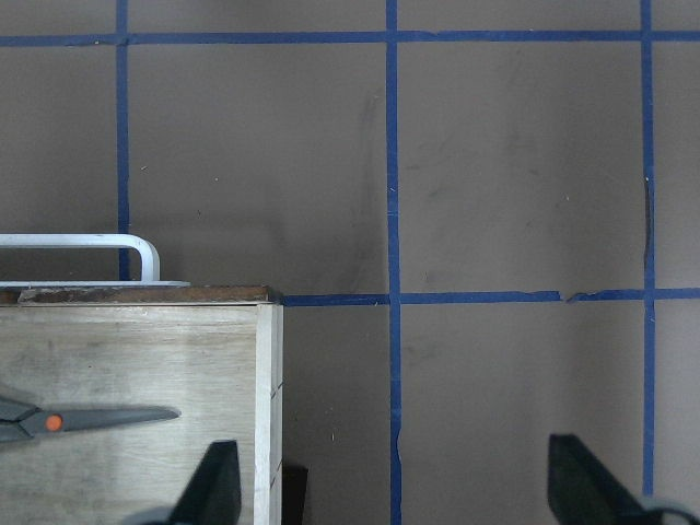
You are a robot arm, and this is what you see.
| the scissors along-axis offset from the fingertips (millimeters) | 168 |
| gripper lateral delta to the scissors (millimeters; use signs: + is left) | +232 |
